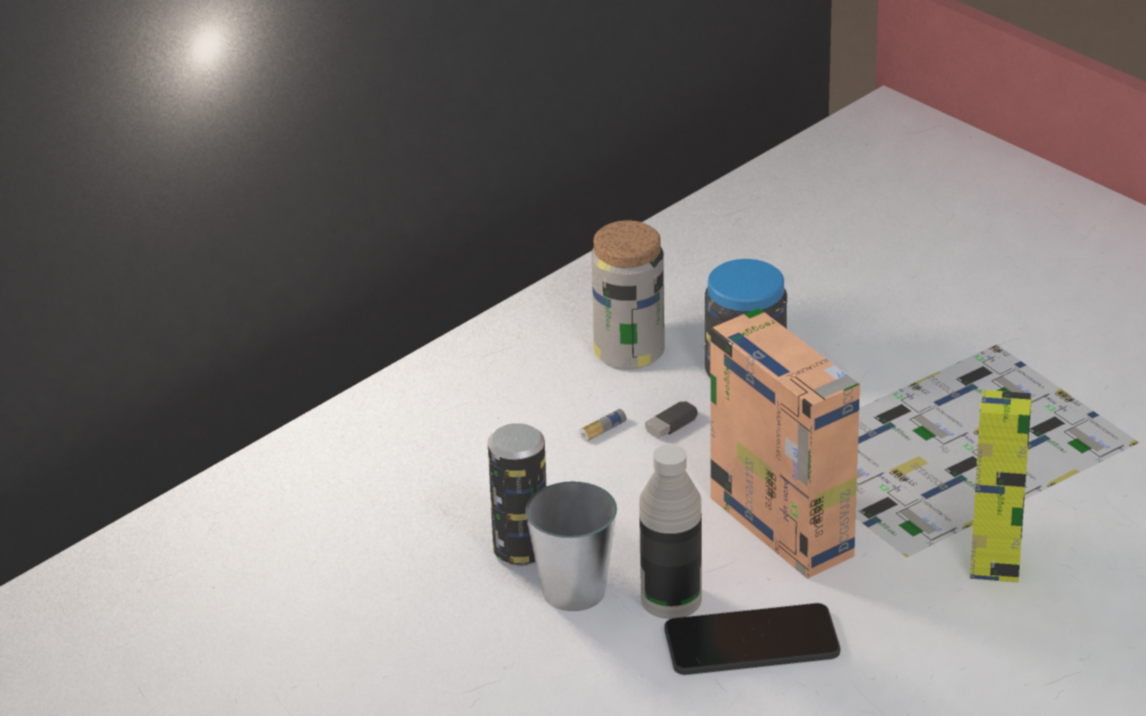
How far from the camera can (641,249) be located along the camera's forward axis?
124.71 inches

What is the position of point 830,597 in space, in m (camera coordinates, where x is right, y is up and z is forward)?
(0.238, -0.221, 2.939)

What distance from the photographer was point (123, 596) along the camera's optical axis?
296.7 cm

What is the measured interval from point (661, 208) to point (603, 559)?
827 mm

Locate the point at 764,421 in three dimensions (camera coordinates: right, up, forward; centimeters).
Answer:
(17.6, -5.9, 292.5)

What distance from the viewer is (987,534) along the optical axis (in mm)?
2922

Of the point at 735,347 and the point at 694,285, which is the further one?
the point at 694,285

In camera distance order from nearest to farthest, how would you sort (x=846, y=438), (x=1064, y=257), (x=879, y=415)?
(x=846, y=438), (x=879, y=415), (x=1064, y=257)

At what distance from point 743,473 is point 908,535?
169mm

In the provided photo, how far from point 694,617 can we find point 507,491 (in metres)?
0.208

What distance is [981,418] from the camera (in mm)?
2847

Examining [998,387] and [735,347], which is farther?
[998,387]

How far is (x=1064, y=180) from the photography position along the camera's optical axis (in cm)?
351.2

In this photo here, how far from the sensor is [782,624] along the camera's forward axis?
2.897 m

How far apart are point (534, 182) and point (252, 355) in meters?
0.403

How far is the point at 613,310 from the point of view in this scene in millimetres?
3196

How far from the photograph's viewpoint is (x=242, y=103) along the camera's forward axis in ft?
10.156
